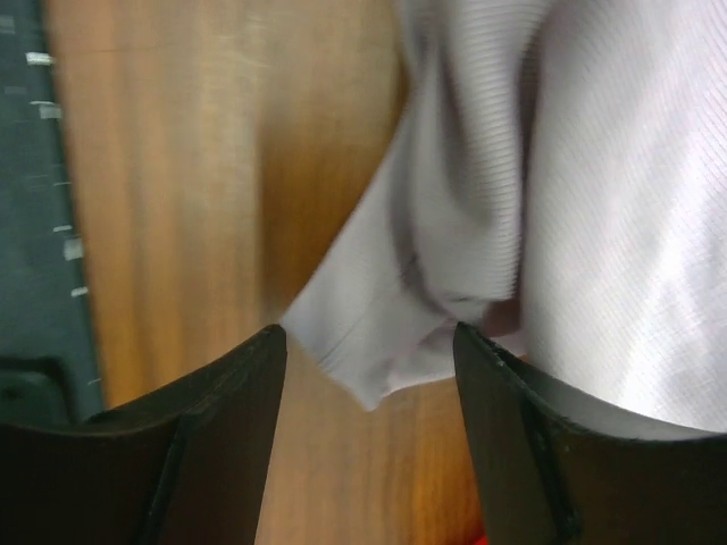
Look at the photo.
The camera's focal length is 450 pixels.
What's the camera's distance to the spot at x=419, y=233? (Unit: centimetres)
Approximately 13 centimetres.

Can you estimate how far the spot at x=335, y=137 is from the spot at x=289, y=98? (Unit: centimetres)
About 2 centimetres, straight-line.

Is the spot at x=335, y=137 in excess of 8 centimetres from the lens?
Yep

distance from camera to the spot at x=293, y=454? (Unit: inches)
I'd estimate 8 inches.

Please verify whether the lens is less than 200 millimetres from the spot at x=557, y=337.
Yep

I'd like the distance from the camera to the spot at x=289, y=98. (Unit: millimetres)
The depth is 130 millimetres.

